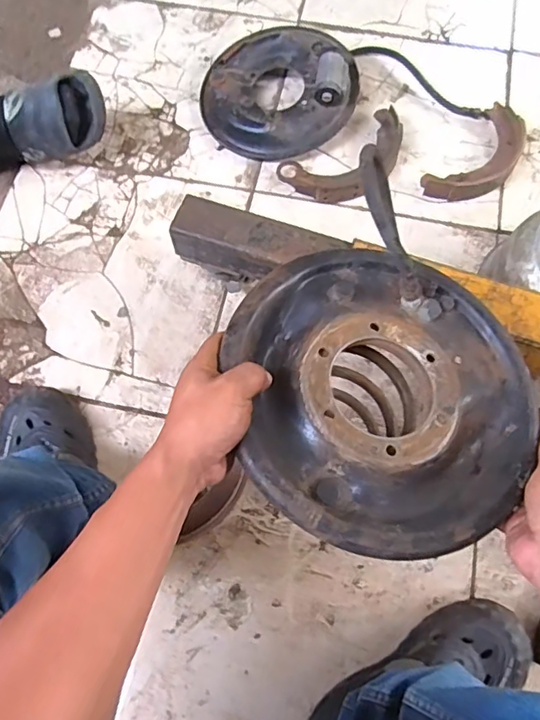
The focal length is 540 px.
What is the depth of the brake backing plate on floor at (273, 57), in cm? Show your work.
Opposite edges: (199, 96), (358, 95)
Real size across the view ≈ 27.7 cm
Size in the image = sqrt((358 - 199)^2 + (96 - 95)^2) = 159 px
Distance = focal length * real size / size in the image = 540 * 27.7 / 159 = 94.1 cm
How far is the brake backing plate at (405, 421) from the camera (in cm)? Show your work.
Opposite edges: (220, 368), (527, 368)
Real size across the view ≈ 25.6 cm
Size in the image = 527 - 220 = 307 px
Distance = focal length * real size / size in the image = 540 * 25.6 / 307 = 45.0 cm
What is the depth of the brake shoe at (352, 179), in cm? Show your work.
Opposite edges: (281, 181), (398, 117)
Real size across the view ≈ 22.6 cm
Size in the image = sqrt((398 - 281)^2 + (181 - 117)^2) = 133 px
Distance = focal length * real size / size in the image = 540 * 22.6 / 133 = 91.8 cm
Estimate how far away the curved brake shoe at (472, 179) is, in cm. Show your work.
Opposite edges: (513, 111), (430, 198)
Real size across the view ≈ 20.4 cm
Size in the image = sqrt((513 - 430)^2 + (198 - 111)^2) = 120 px
Distance = focal length * real size / size in the image = 540 * 20.4 / 120 = 91.8 cm
